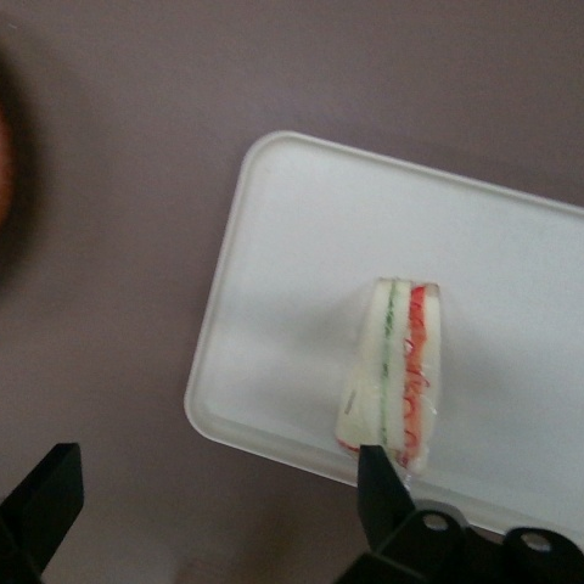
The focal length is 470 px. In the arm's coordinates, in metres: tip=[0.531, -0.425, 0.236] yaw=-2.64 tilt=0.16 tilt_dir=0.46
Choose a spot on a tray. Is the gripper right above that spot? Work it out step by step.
Tray: pixel (538, 444)
Going straight down, the gripper lands at: (287, 317)
Error right in the picture ≈ 0.202 m
Error up in the picture ≈ -0.102 m
Picture right, in the arm's axes = (cos(yaw), sin(yaw)) = (cos(-2.64), sin(-2.64)) = (-0.877, -0.481)
Picture up, in the arm's axes = (-sin(yaw), cos(yaw)) = (0.481, -0.877)
Move = error right × picture right + error up × picture up = 0.202 × (-0.877, -0.481) + (-0.102) × (0.481, -0.877) = (-0.226, -0.008) m
New position = tip + move = (0.531, -0.425) + (-0.226, -0.008) = (0.305, -0.433) m
Distance to move = √((-0.226)² + (-0.008)²) = 0.226 m
Lined up (within 0.02 m)? 0.226 ≥ 0.02, so no
